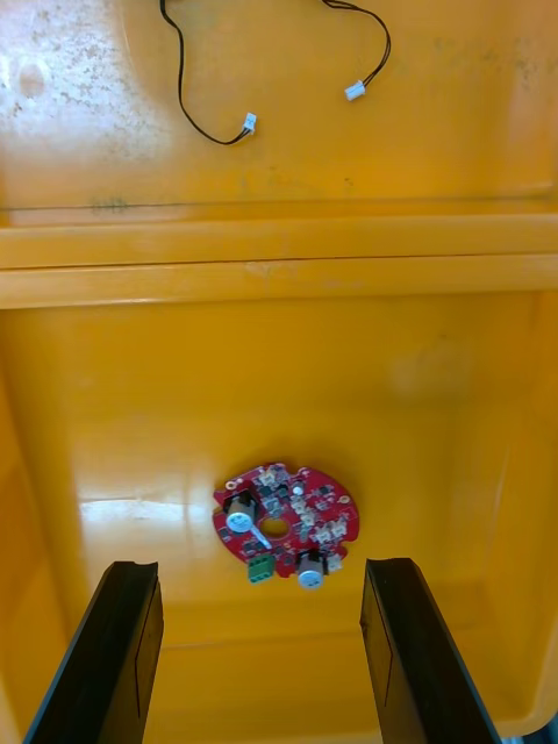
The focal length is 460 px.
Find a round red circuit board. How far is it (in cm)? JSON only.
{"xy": [313, 509], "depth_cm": 28.0}
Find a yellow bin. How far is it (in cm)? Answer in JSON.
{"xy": [186, 293], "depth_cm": 17.9}
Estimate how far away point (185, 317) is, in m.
0.248
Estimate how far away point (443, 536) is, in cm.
31.3
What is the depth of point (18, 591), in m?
0.265
